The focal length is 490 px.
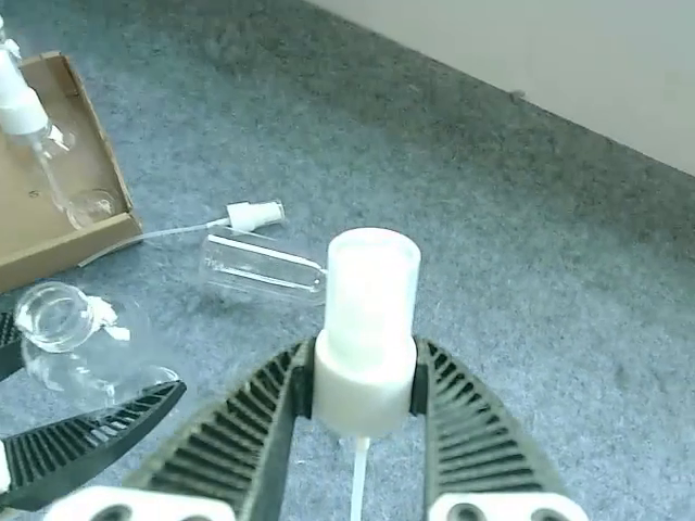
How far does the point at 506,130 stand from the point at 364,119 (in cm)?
13.1

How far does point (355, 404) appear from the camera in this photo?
0.11 m

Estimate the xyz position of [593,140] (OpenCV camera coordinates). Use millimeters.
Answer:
(217, -112, 457)

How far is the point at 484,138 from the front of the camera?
0.44 meters

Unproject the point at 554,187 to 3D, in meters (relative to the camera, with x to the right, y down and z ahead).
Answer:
(0.171, -0.065, 0.433)

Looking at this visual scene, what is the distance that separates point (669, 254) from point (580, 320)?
0.11 m

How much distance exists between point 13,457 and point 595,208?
1.424 feet

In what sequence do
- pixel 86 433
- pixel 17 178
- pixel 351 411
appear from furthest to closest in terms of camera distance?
pixel 17 178
pixel 86 433
pixel 351 411

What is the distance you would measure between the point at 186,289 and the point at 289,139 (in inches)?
5.99

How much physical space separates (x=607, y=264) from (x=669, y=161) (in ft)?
0.43

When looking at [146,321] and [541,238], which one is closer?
[146,321]

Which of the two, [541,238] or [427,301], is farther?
[541,238]

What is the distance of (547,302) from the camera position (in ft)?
1.29

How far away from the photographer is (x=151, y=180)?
38.3 cm

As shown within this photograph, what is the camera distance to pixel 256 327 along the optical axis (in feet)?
1.16

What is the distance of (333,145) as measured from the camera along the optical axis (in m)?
0.42

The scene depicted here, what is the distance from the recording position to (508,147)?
1.452 ft

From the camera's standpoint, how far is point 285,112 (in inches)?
16.69

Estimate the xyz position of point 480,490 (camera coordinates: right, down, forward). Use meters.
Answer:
(0.019, 0.037, 0.079)

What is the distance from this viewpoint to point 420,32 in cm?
44.9

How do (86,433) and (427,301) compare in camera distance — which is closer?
(86,433)

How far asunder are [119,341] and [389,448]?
0.21 meters

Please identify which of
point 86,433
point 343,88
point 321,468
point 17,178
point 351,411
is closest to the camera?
point 351,411
